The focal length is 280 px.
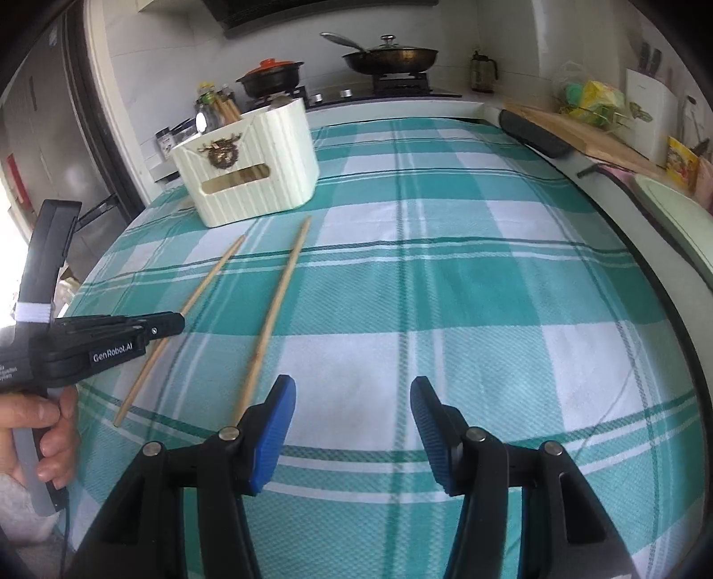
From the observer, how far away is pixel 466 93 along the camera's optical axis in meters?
0.65

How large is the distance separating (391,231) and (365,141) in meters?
0.33

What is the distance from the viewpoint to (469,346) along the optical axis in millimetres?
155

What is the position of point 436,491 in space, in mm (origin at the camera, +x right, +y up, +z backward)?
(41, -88, -106)

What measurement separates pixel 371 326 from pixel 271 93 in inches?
37.20

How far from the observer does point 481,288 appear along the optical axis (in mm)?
182

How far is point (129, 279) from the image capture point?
288 mm

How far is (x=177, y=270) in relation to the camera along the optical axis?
10.65 inches

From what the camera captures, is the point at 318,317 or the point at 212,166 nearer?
the point at 318,317

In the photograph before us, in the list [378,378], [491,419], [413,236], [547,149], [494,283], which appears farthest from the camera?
[547,149]

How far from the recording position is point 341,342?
17.3 centimetres

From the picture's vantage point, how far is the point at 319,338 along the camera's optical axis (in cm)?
17.8

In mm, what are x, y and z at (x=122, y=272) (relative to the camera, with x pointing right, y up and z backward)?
(-351, 55, -308)

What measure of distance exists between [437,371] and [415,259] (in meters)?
0.10

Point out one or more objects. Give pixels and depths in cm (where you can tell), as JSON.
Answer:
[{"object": "pan", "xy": [392, 55]}, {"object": "pot", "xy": [269, 77]}, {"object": "cutting board", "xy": [592, 138]}, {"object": "holder", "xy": [267, 177], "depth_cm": 27.0}]

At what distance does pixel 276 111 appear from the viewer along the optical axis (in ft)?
0.71

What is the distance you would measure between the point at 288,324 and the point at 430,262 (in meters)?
0.12

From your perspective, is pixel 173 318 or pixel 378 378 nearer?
pixel 378 378
